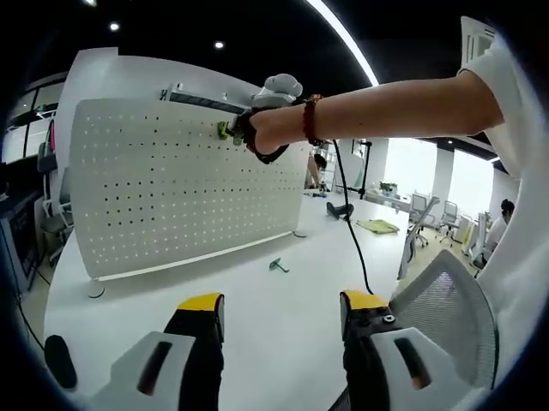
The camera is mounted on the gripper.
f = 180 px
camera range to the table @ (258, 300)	0.33 metres
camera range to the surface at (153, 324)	0.20 metres
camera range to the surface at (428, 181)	3.95 metres
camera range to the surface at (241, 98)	2.84 metres
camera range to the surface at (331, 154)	4.62 metres
